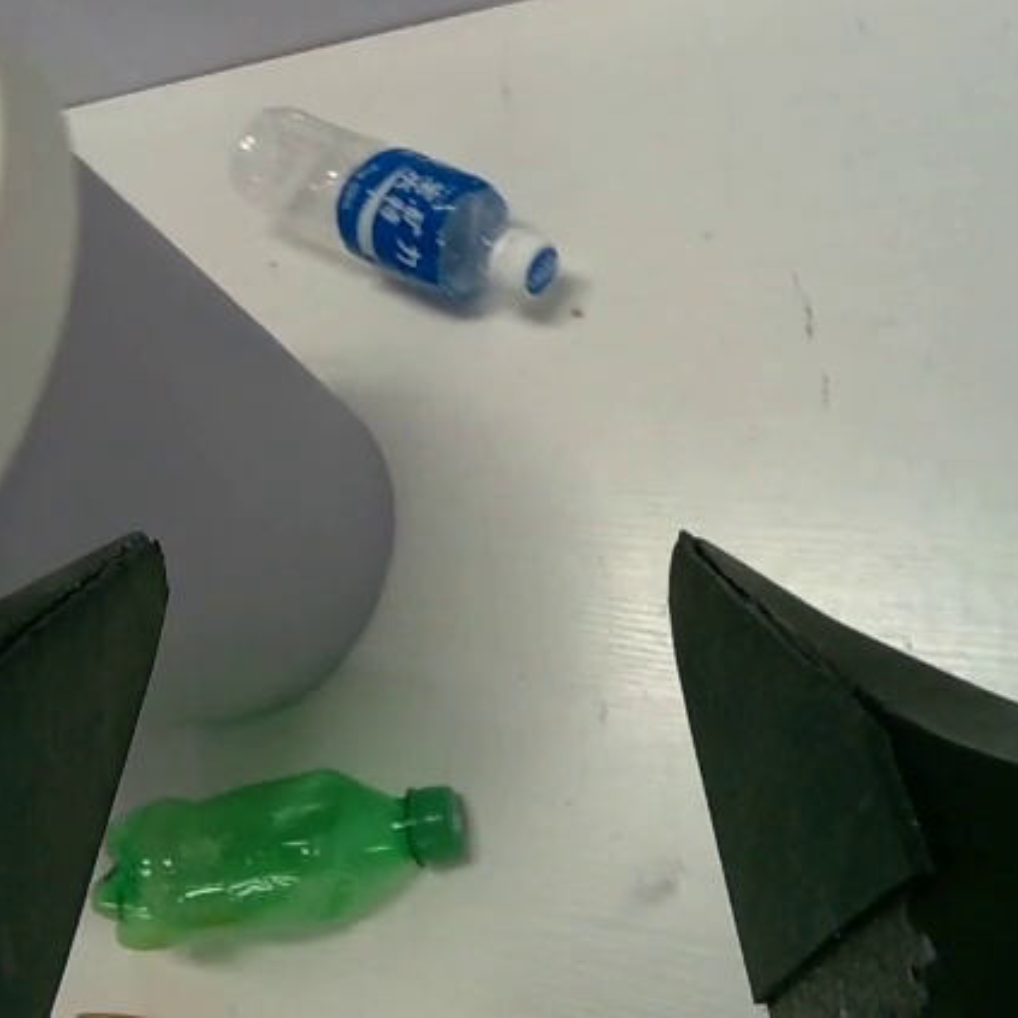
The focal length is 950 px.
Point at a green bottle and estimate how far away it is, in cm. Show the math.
Pixel: (292, 855)
Opposite edges: (265, 783), (293, 932)
Span in pixels = sqrt((293 - 265)^2 + (932 - 783)^2) = 152 px
Actual span: about 6.4 cm
Distance = focal length * actual span / span in pixels = 950 * 6.4 / 152 = 40.0 cm
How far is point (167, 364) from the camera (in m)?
0.321
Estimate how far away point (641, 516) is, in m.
0.427
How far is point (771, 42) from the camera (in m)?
0.485
